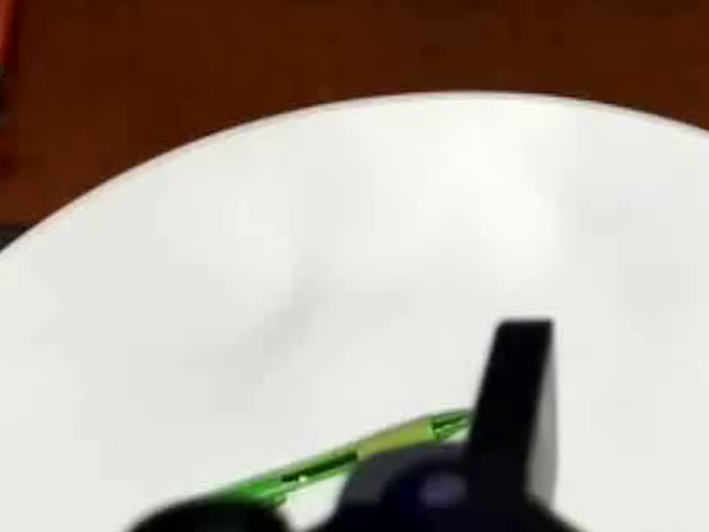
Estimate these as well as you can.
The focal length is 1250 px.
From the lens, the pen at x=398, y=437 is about 52.3 centimetres away.
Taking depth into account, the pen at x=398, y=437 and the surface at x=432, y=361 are 3.5 centimetres apart.
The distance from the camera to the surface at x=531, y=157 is 50.2 centimetres.
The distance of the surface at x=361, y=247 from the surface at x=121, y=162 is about 78.9 centimetres.
